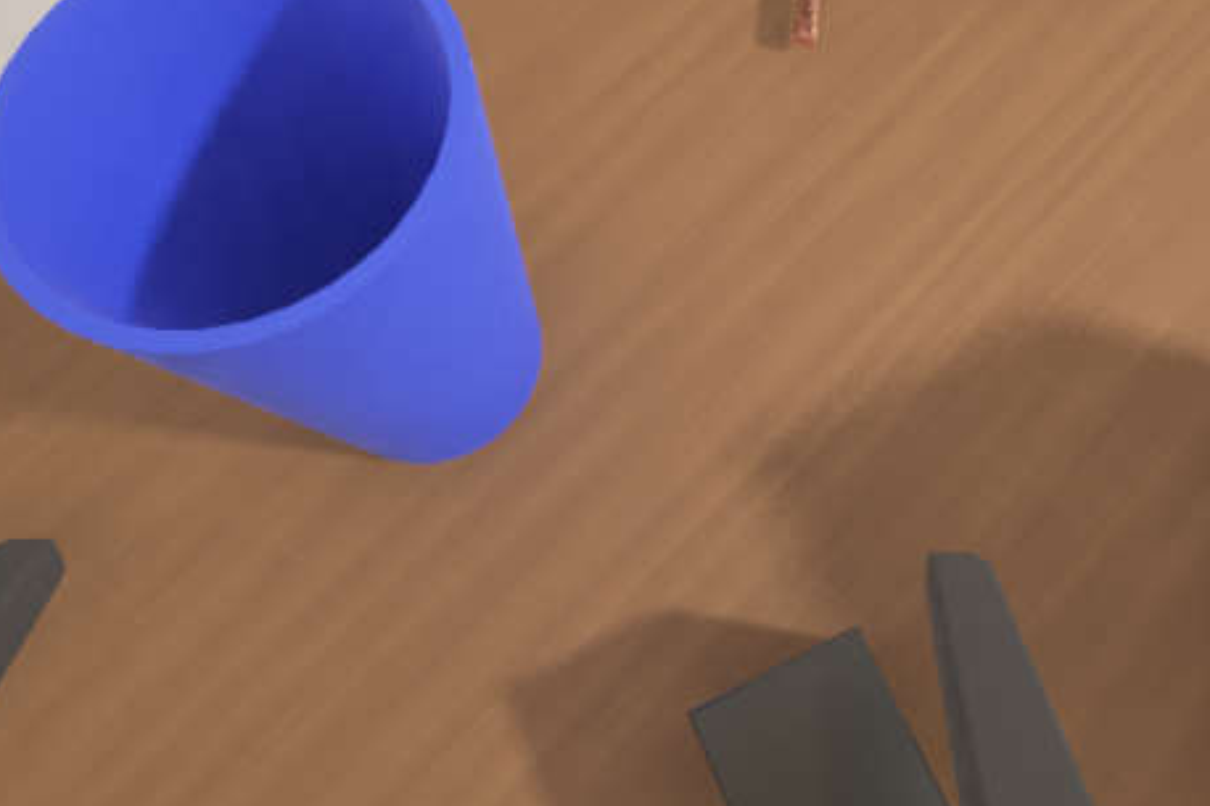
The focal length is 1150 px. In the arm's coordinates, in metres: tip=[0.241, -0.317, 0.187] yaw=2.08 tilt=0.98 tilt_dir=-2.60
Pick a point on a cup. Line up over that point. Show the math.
Cup: pixel (268, 183)
Spot straight below the gripper: (626, 651)
Gap right in the image ≈ -0.065 m
Gap up in the image ≈ 0.079 m
Image right, in the arm's axes = (cos(yaw), sin(yaw)) = (cos(2.08), sin(2.08)) = (-0.487, 0.873)
Image up, in the arm's axes = (-sin(yaw), cos(yaw)) = (-0.873, -0.487)
Move = gap right × image right + gap up × image up = -0.065 × (-0.487, 0.873) + 0.079 × (-0.873, -0.487) = (-0.037, -0.095) m
New position = tip + move = (0.241, -0.317) + (-0.037, -0.095) = (0.204, -0.412) m
Distance to move = √((-0.037)² + (-0.095)²) = 0.102 m
Lined up before moving (within 0.02 m)? 0.102 ≥ 0.02, so no
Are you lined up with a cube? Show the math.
Cube: pixel (817, 762)
Spot straight below the gripper: (626, 651)
Gap right in the image ≈ 0.037 m
Gap up in the image ≈ -0.020 m
Image right, in the arm's axes = (cos(yaw), sin(yaw)) = (cos(2.08), sin(2.08)) = (-0.487, 0.873)
Image up, in the arm's axes = (-sin(yaw), cos(yaw)) = (-0.873, -0.487)
Move = gap right × image right + gap up × image up = 0.037 × (-0.487, 0.873) + (-0.020) × (-0.873, -0.487) = (-0.001, 0.042) m
New position = tip + move = (0.241, -0.317) + (-0.001, 0.042) = (0.240, -0.275) m
Distance to move = √((-0.001)² + 0.042²) = 0.042 m
Lined up (within 0.02 m)? 0.042 ≥ 0.02, so no
